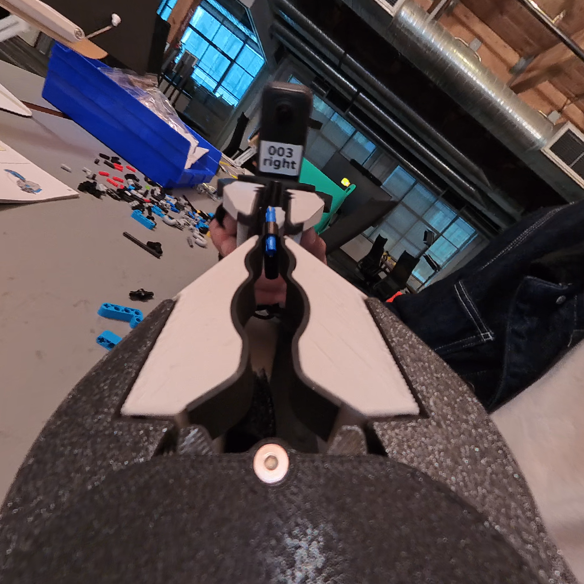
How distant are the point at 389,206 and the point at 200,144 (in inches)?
27.95

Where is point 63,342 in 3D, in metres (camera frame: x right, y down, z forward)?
(-0.147, 0.031, 0.189)

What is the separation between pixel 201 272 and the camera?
388 mm

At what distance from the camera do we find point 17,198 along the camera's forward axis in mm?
250

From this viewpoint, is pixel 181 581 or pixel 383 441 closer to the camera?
pixel 181 581

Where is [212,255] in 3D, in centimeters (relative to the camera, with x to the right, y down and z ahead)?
(-12.5, -6.0, 45.9)

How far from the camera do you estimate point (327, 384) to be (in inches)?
2.82

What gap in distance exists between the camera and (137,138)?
500 millimetres

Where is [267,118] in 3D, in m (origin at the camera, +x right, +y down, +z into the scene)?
(-0.023, -0.156, 0.256)

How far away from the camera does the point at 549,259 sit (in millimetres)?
304

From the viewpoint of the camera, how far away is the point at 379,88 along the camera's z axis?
15.694 feet

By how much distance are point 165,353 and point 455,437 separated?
0.066 meters

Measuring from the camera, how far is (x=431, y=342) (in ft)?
1.199

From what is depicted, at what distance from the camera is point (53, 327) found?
7.53 inches

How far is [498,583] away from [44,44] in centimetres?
516.7

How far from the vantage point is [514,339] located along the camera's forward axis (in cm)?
30.2

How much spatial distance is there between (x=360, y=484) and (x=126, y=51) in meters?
0.625

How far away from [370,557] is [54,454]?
56 mm

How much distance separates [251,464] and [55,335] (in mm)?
198
